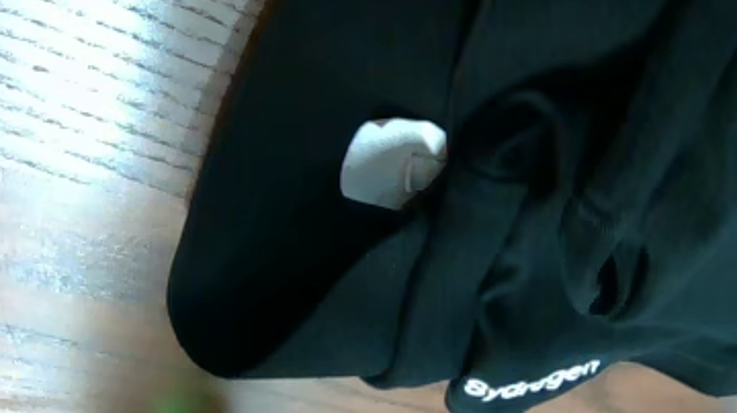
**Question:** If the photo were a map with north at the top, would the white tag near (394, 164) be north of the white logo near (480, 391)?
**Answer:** Yes

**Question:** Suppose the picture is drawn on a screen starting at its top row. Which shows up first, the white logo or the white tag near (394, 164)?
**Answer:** The white tag

